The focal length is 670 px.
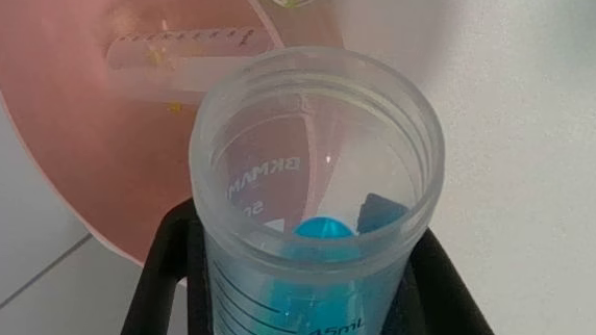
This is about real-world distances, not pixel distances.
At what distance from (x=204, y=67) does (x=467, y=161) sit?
0.372 ft

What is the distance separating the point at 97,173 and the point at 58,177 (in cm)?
1.7

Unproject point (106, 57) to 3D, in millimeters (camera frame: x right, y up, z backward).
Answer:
(-83, 47, -292)

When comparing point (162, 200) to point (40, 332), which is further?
point (40, 332)

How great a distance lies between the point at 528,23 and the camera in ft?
0.79

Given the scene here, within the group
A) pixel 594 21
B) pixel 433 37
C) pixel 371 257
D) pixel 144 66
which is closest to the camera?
pixel 371 257

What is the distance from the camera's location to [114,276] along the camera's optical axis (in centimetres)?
49.5

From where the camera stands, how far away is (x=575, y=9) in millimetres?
230

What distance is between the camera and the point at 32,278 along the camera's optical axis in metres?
0.41

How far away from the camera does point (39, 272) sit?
1.369 ft

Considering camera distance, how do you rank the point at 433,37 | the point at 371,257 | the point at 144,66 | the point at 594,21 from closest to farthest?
the point at 371,257 < the point at 594,21 < the point at 433,37 < the point at 144,66

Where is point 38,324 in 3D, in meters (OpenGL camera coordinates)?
(-0.174, -0.105, -0.429)

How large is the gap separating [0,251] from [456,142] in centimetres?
26.8

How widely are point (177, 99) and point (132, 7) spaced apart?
0.04m

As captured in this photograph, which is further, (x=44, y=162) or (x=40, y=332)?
(x=40, y=332)

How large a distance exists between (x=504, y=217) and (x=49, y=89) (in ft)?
0.65

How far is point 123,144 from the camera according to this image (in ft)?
0.99

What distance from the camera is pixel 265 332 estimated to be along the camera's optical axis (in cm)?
10.7

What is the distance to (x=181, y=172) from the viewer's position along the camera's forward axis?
12.04 inches

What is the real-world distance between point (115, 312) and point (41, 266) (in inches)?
4.22

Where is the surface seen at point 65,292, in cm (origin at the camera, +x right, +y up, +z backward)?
(-16.1, -8.6, -44.5)

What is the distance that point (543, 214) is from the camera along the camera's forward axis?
0.884 ft
